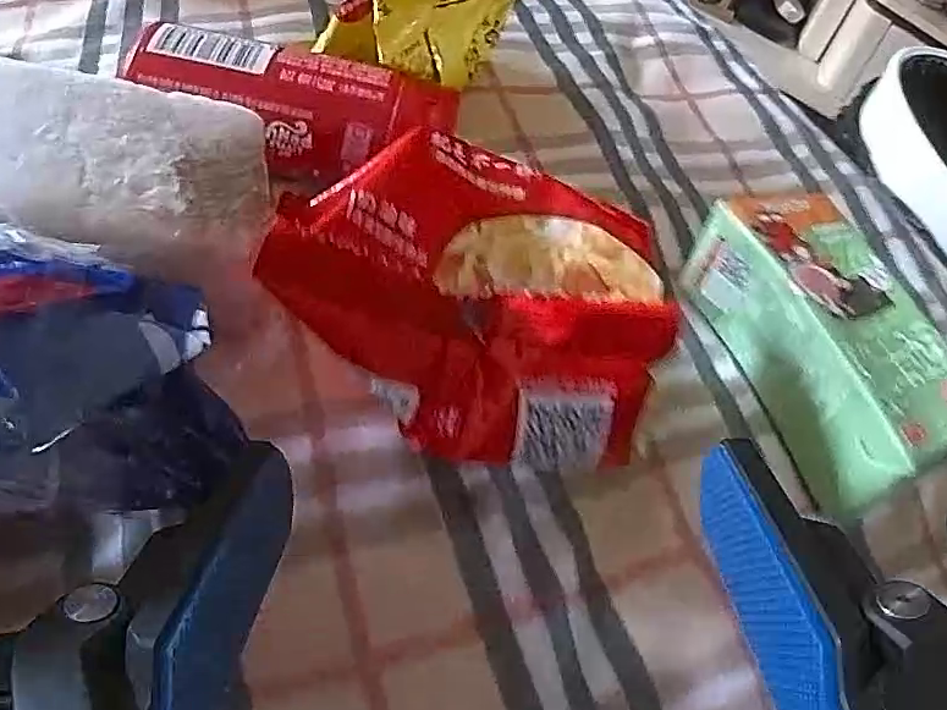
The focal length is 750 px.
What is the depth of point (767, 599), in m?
0.08
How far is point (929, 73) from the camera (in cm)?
35.0
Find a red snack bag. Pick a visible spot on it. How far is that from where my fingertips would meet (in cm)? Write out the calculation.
Where the fingertips would meet: pixel (495, 458), depth ≈ 13.1 cm
Red snack bag: pixel (508, 311), depth ≈ 14.5 cm
Forward = object depth - fingertip depth = 14.5 - 13.1 = 1.4 cm
Right of the fingertips ≈ 0.3 cm
Down from the fingertips ≈ -2.5 cm
Distance = √(forward² + right² + down²) = √(1.4² + 0.3² + (-2.5)²) = 2.9 cm
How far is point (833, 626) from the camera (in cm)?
7.0
